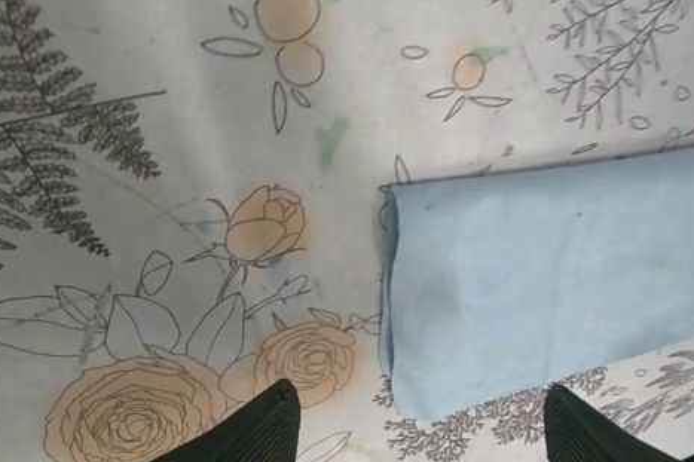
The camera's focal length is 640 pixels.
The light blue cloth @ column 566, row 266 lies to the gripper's right.
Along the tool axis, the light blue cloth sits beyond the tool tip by 2 inches.
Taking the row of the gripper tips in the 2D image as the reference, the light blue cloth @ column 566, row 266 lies above it.
